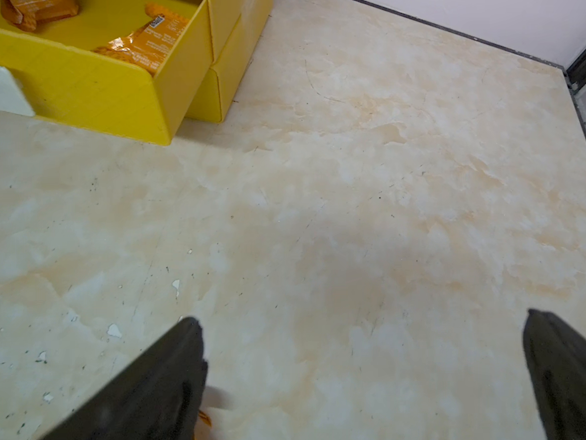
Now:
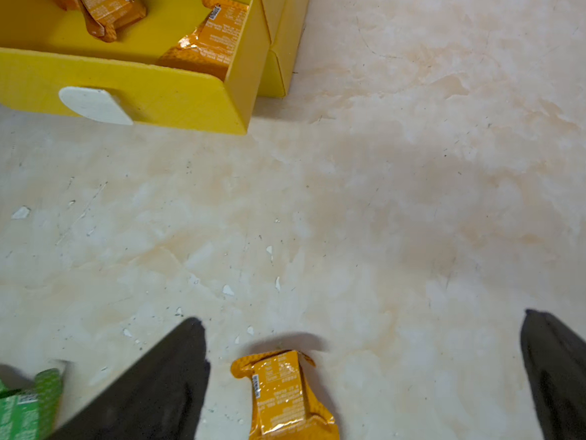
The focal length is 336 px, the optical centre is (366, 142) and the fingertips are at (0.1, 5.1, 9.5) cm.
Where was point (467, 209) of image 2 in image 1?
[397, 252]
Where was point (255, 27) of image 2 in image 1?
[197, 38]
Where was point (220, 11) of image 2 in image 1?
[163, 21]
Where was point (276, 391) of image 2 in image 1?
out of view
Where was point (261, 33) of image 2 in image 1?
[203, 46]
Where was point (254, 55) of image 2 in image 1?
[192, 66]
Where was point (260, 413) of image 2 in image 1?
out of view
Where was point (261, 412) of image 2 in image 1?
out of view
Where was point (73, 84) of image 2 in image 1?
out of view
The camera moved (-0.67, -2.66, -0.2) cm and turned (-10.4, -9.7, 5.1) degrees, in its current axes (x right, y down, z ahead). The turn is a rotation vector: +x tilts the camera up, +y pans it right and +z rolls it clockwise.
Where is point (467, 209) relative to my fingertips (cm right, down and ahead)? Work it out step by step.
Match in image 1: (397, 252)
Lens distortion: small, but non-square pixels can throw off triangulation
Depth by eye ~ 32.7 cm
Right of the camera ~ 9.8 cm
Down from the camera ~ 6.1 cm
Offset = (right, down, depth) - fingertips = (9.8, 6.1, 32.7) - (0.1, 5.1, 9.5) = (9.7, 1.0, 23.2) cm
Between the fingers? no
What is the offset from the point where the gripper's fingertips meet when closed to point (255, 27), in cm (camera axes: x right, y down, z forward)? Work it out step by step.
Match in image 1: (197, 38)
Lens distortion: small
Without the rotation = (197, 38) rotated by (10.4, 9.7, -5.1) degrees = (243, -10)
Parallax in y = -10 - 27 = -37 px
Pixels from centre = -10 - 142 = -152 px
Depth = (focal length * move down - pixels from centre * move ahead) / parallax = (336 * (-2.66) - (-152) * (-0.2)) / (-37) = (-893.76 - 30.4) / (-37) = -924.16 / (-37) = 25.0 cm
Right of the camera ~ -8.3 cm
Down from the camera ~ -7.9 cm
Offset = (right, down, depth) - fingertips = (-8.3, -7.9, 25.0) - (0.1, 5.1, 9.5) = (-8.4, -13.0, 15.5) cm
Between the fingers? no
